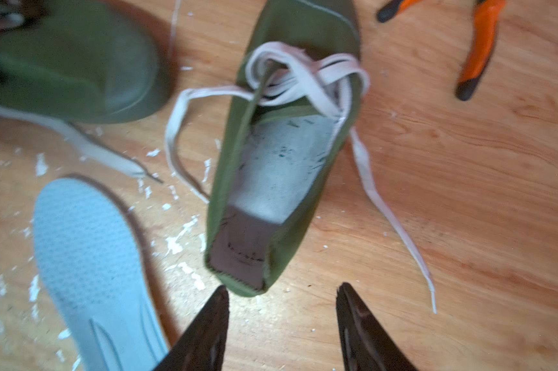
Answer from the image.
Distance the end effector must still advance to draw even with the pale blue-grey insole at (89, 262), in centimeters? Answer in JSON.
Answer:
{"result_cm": 8.0}
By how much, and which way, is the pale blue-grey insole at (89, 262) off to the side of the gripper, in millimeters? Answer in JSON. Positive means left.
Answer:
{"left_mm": 180}
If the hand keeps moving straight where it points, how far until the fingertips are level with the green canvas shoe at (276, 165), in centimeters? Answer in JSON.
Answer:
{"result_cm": 12.1}
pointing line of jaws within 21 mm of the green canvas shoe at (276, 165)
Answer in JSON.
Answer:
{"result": true}
